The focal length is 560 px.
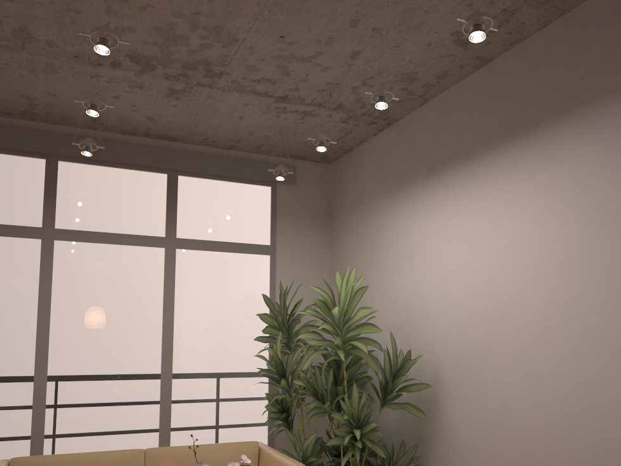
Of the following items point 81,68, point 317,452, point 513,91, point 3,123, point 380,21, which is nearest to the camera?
point 380,21

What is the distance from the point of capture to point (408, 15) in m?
3.30

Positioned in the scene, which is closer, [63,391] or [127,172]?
[63,391]

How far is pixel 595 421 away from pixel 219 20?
2989 mm

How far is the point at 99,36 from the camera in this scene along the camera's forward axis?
2.73 m

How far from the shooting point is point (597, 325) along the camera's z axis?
285 centimetres

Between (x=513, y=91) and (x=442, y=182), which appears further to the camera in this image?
(x=442, y=182)

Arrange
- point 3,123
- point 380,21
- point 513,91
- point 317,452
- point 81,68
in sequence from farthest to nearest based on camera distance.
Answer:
point 3,123 > point 317,452 > point 81,68 > point 513,91 > point 380,21

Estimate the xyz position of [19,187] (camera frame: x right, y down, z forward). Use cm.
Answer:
(-242, -38, 471)

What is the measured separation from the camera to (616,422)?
2.69 m

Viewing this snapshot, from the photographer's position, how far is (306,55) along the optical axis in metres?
3.75

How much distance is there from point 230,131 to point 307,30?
5.82ft

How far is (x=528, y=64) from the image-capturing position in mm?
3507

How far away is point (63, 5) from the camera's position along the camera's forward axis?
3215 mm

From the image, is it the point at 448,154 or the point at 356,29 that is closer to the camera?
the point at 356,29

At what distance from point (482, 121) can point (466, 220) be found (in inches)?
26.1

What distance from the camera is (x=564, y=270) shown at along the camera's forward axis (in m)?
3.08

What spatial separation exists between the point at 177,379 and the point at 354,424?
192 centimetres

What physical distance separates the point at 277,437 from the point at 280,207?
87.5 inches

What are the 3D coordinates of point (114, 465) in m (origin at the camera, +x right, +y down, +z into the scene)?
(-1.27, 1.50, 3.50)

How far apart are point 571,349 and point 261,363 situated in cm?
303

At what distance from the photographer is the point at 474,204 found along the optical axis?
382 cm

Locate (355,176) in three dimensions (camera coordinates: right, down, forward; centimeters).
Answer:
(43, -53, 543)
